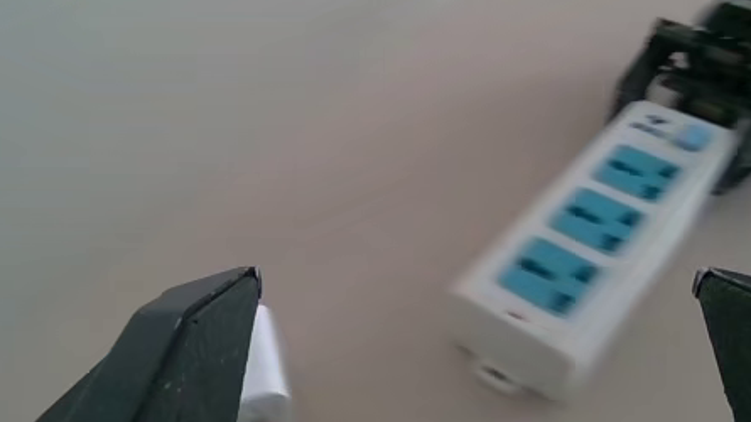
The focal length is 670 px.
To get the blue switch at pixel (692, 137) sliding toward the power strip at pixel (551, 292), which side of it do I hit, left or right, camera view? right
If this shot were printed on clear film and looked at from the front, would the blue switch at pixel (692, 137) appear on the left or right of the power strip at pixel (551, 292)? right
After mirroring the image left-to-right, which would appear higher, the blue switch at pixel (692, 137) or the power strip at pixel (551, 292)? the blue switch
